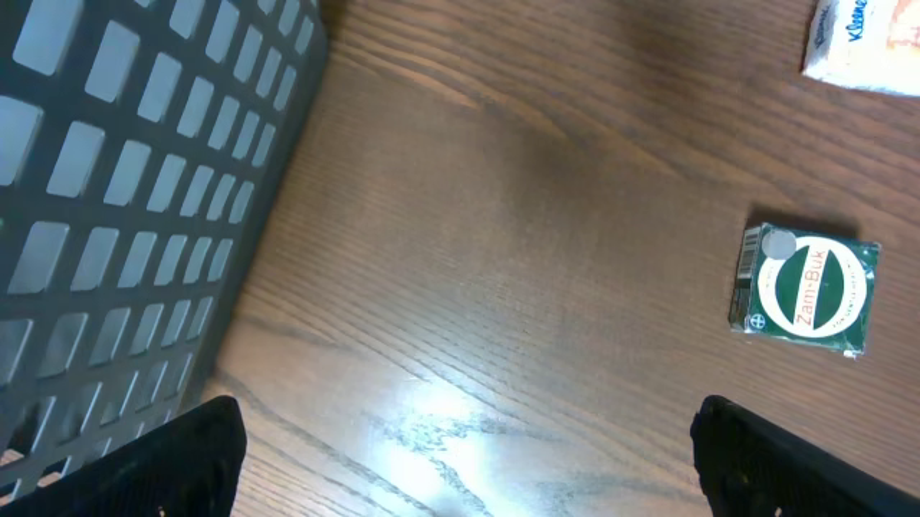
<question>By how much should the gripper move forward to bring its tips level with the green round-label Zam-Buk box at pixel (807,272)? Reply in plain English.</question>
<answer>Approximately 15.8 cm.</answer>
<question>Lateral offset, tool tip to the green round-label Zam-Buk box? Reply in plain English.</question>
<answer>Best guess: 19.2 cm right.</answer>
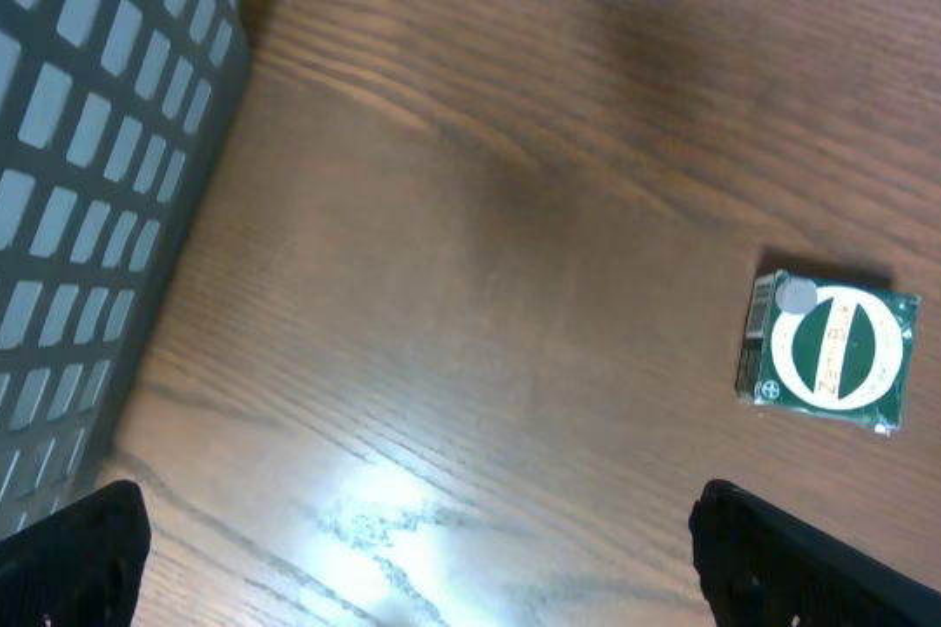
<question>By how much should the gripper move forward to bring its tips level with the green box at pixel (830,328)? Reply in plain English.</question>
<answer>Approximately 15.8 cm.</answer>
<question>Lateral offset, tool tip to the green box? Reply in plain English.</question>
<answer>Best guess: 19.2 cm right.</answer>
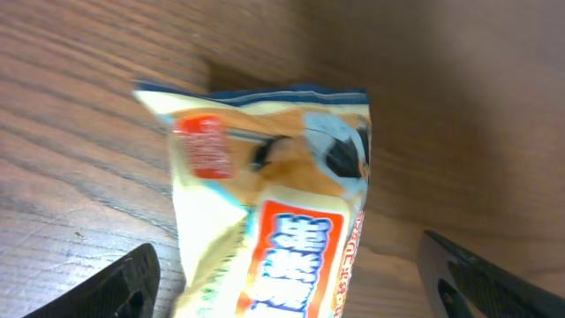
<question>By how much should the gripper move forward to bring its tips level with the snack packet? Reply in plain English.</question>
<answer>Approximately 1.8 cm.</answer>
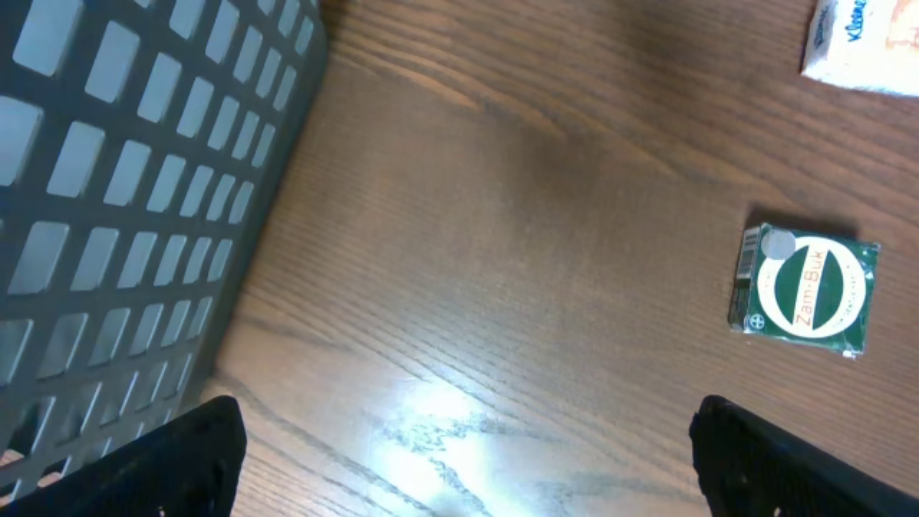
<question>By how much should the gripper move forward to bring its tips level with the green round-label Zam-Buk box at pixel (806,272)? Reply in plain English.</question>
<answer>Approximately 15.8 cm.</answer>
